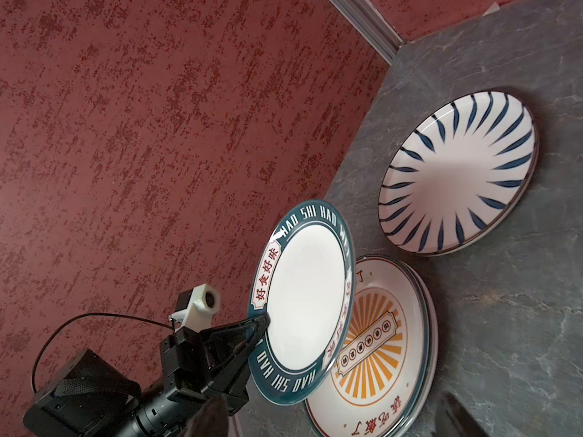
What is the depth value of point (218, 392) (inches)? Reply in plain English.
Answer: Roughly 12.9 in.
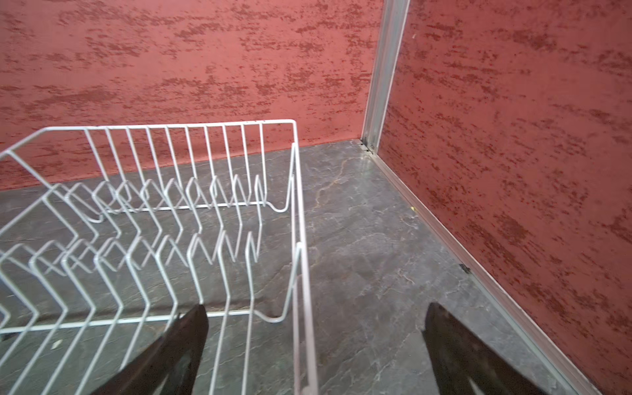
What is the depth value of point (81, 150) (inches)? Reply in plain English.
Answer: Roughly 15.5 in.
